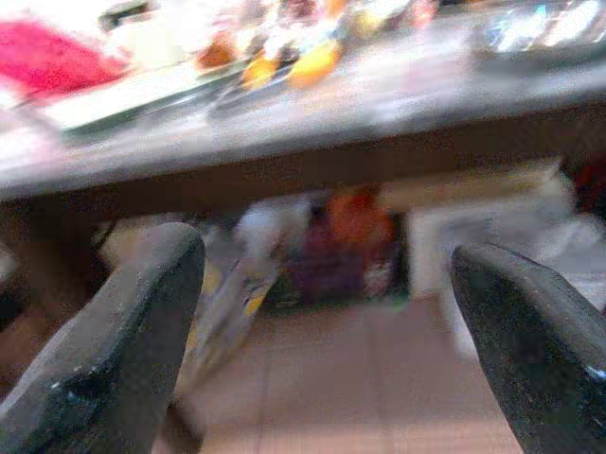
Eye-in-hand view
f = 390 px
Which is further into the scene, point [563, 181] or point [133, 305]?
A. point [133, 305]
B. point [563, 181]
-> B. point [563, 181]
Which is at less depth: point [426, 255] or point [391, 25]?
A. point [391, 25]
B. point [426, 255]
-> A. point [391, 25]
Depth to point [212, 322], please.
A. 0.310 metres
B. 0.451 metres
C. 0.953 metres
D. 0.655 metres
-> C. 0.953 metres
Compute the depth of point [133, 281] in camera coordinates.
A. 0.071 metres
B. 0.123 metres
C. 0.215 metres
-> A. 0.071 metres
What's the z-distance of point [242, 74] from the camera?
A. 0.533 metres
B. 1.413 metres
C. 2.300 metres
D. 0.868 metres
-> A. 0.533 metres
